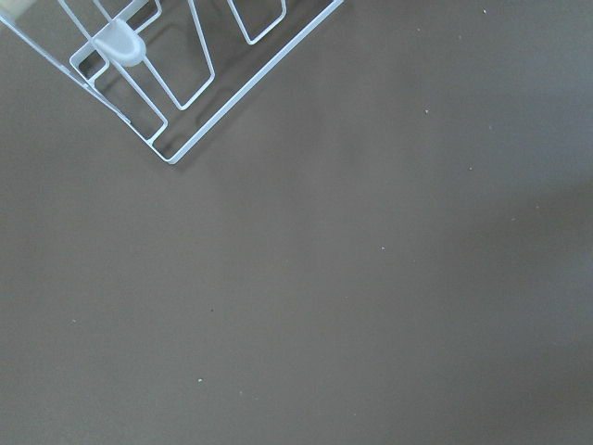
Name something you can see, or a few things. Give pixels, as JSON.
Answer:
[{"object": "wire rack", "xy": [157, 74]}]

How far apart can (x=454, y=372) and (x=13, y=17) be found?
41.0cm

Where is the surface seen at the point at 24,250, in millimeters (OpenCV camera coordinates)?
(-245, 23, 387)

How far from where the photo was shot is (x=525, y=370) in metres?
0.385

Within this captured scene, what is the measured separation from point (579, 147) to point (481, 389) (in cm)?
23.9

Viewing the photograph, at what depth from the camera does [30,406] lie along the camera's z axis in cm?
38.0

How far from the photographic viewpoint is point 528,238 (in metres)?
0.391

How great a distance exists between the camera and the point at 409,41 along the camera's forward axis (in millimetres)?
399

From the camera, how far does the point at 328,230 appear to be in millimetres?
390

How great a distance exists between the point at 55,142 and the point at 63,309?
0.496 feet

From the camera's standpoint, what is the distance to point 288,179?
1.286 feet

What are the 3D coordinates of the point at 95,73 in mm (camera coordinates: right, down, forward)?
(-182, -137, 390)

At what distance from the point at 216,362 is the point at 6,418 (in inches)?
7.55

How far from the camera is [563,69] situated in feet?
1.310

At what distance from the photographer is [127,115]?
1.288 feet
